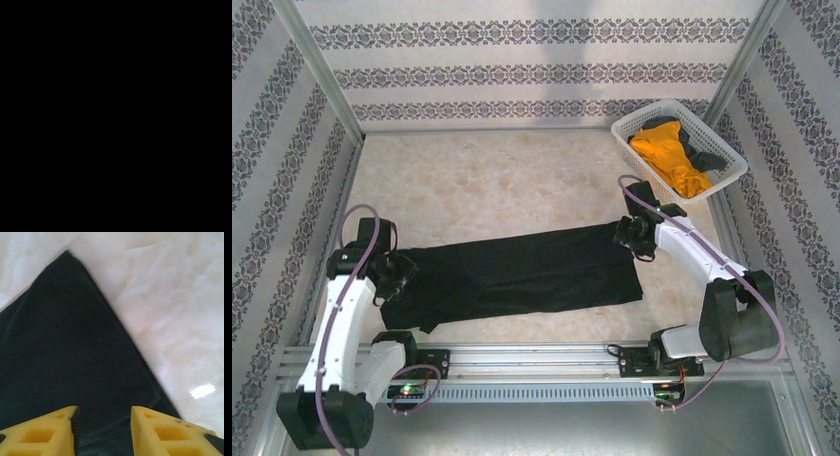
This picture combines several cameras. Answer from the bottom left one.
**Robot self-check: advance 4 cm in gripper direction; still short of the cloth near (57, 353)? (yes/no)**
Yes.

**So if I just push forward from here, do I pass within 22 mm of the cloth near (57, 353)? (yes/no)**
No.

